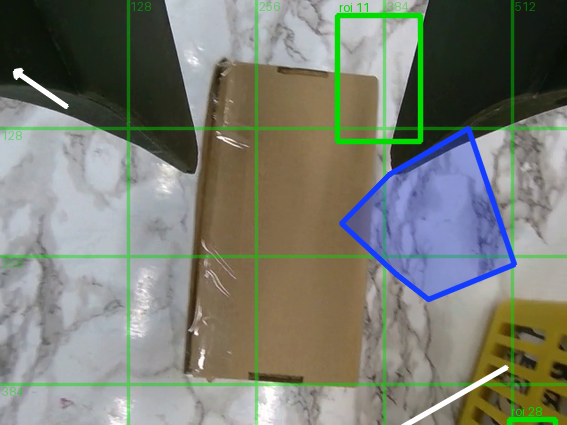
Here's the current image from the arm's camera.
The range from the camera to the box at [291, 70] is 20 centimetres.
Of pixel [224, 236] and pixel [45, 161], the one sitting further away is pixel [45, 161].
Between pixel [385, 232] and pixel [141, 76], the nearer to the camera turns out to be pixel [141, 76].
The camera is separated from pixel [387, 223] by 25 centimetres.
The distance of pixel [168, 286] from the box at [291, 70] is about 16 centimetres.
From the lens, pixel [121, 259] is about 24 centimetres away.
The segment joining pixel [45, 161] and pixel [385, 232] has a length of 25 centimetres.
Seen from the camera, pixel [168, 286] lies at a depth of 24 centimetres.
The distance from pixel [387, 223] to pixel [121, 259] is 19 centimetres.
